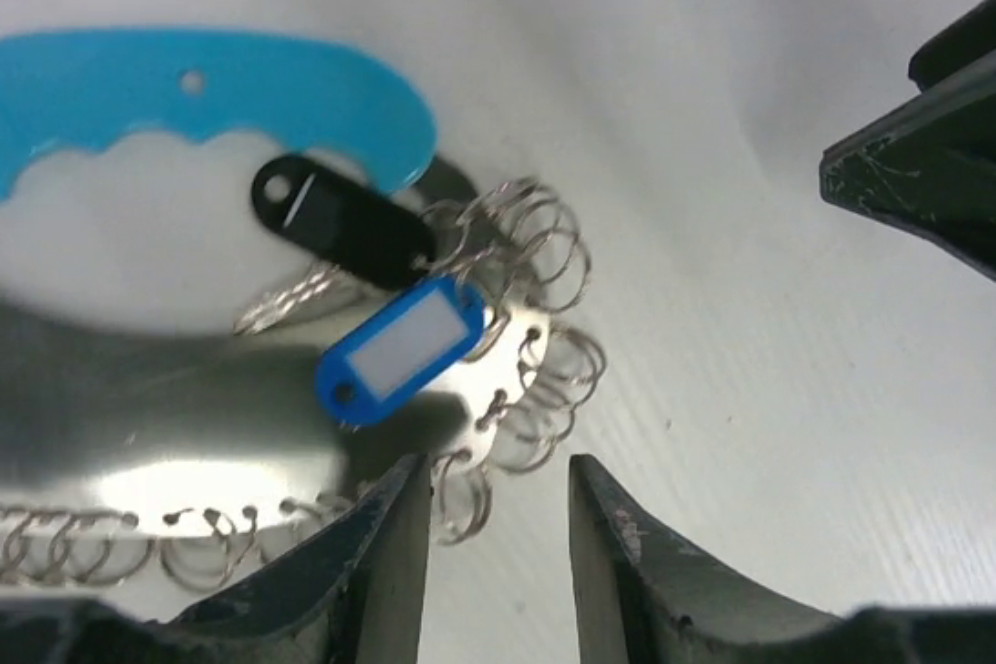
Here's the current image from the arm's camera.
Query: Moving from the blue-tagged key at x=376, y=369 to the light-blue curved grip, does the horizontal pixel coordinate increase?
Result: No
Query: Which has fewer pixel columns between it and the image's right edge: the light-blue curved grip or the blue-tagged key at x=376, y=369?
Result: The blue-tagged key
